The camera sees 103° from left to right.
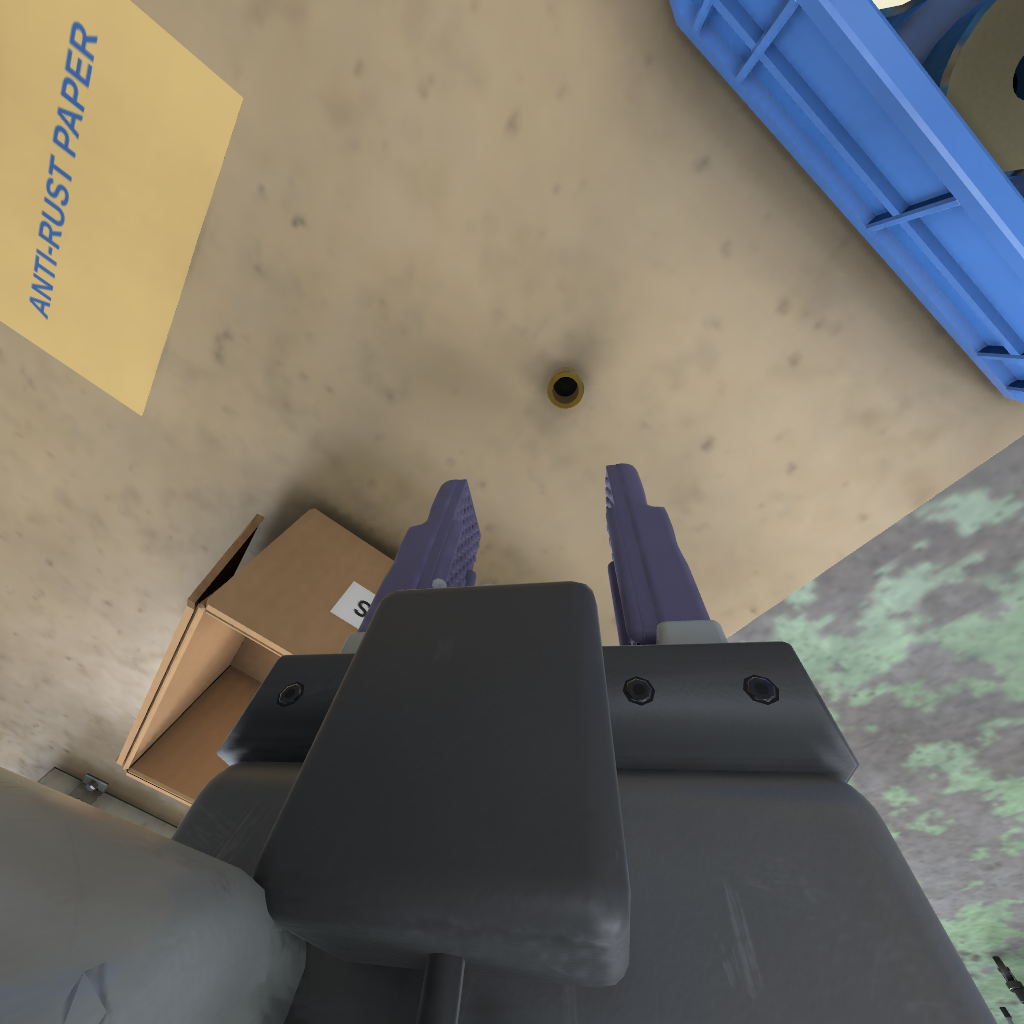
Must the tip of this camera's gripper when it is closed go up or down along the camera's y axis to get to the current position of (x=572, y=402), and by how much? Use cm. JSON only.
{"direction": "up", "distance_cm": 5.5}

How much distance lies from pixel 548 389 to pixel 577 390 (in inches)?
0.78

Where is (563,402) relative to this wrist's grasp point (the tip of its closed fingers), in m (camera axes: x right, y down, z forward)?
(0.018, -0.056, 0.064)

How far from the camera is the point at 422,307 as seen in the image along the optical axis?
228 mm

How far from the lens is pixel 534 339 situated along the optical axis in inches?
9.00

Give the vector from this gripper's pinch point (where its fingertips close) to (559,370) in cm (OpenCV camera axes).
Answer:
(1.5, -7.4, 6.3)

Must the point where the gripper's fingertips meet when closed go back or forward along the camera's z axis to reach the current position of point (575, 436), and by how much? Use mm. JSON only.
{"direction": "forward", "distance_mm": 91}

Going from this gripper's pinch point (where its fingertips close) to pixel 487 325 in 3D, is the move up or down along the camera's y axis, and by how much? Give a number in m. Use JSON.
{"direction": "up", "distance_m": 0.102}

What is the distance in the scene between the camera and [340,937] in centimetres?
3.4

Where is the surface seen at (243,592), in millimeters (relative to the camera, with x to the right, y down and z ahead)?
(-145, 43, 218)

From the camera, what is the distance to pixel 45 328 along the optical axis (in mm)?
259

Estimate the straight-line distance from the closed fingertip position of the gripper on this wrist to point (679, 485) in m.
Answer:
0.136

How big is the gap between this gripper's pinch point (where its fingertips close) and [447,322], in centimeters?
13.5

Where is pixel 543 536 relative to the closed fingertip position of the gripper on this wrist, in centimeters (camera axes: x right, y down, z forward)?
(1.1, 2.1, 12.3)

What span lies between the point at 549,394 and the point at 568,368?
0.021 meters

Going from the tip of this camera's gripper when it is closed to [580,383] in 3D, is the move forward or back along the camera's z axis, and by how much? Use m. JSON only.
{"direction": "forward", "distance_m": 0.055}

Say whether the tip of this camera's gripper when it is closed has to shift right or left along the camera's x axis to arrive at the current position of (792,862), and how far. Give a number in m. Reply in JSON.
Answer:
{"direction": "right", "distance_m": 0.020}

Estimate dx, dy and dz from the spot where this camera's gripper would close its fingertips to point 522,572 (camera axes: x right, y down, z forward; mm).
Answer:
(-3, 48, 137)

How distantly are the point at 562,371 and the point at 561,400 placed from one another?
0.018 m

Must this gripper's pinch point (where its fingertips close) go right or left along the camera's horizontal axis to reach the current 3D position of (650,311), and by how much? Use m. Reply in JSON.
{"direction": "right", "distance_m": 0.064}
